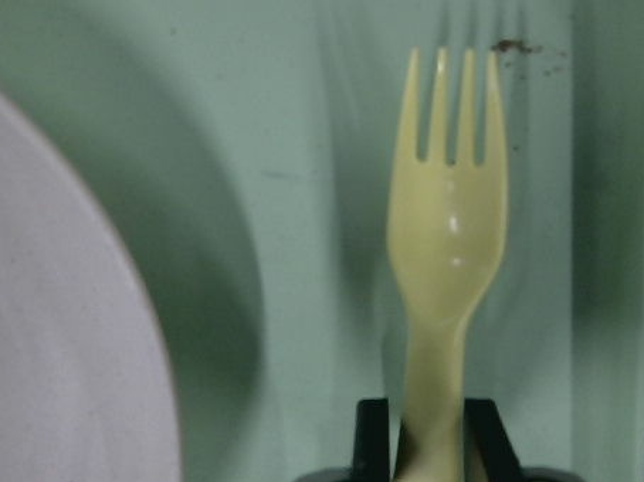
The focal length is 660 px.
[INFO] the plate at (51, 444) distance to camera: 16.3 centimetres
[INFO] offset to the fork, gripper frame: Right 0.4 centimetres, then up 6.1 centimetres, then back 0.9 centimetres
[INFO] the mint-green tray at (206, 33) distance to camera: 14.7 centimetres
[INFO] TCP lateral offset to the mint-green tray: Left 5.0 centimetres
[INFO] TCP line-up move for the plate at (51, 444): Left 9.3 centimetres, then down 0.2 centimetres
